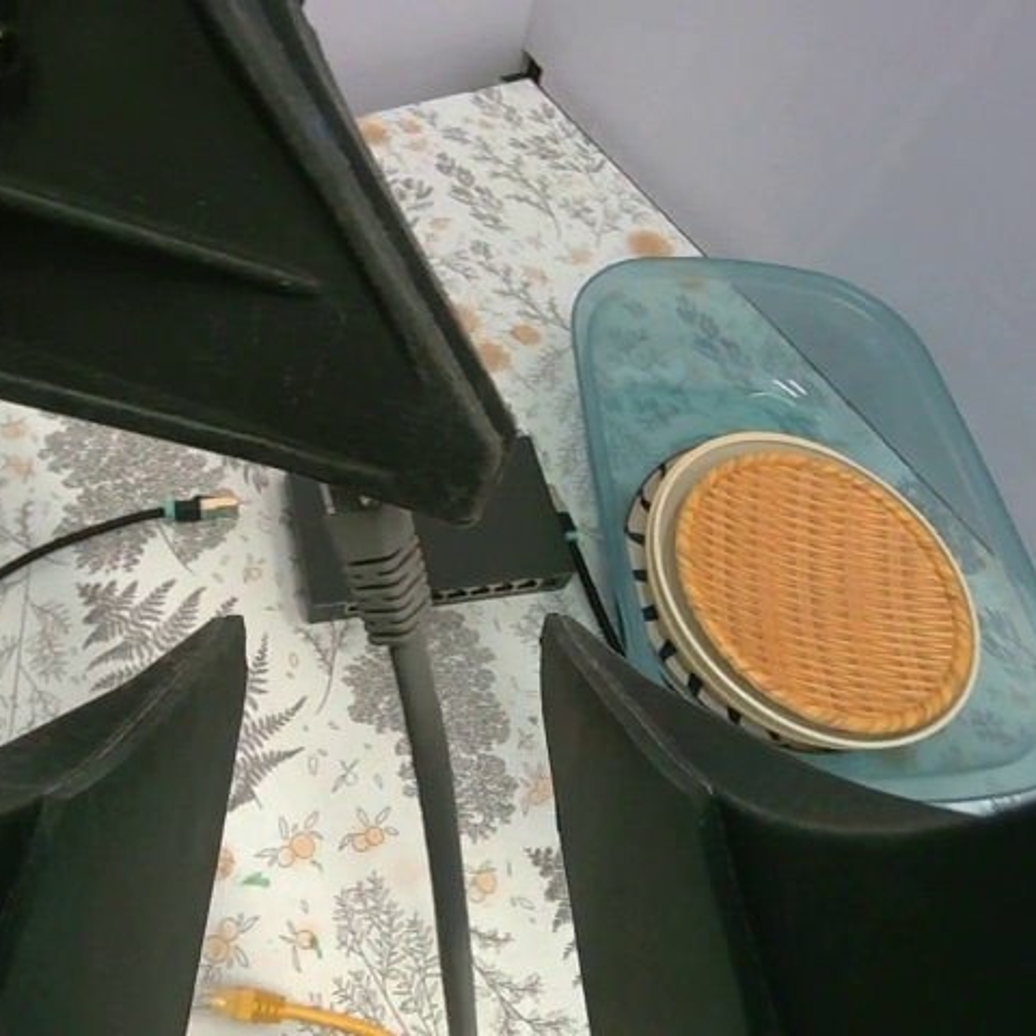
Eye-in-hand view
To push the wicker disc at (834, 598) aside, should the gripper travel along the right or left part of the frame? right
Pulling the wicker disc toward the side edge of the photo it's closest to: left or right? right
